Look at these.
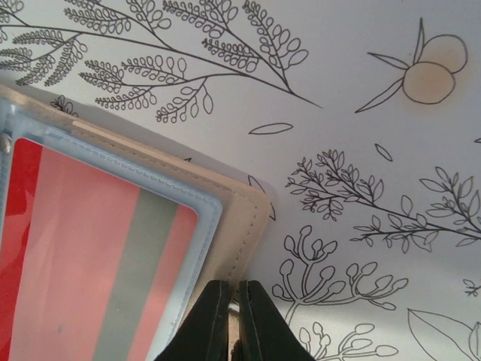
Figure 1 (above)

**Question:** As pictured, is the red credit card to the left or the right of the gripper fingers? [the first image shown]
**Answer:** left

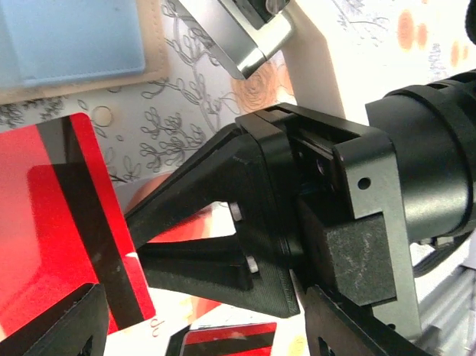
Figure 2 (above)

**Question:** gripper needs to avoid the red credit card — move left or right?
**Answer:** right

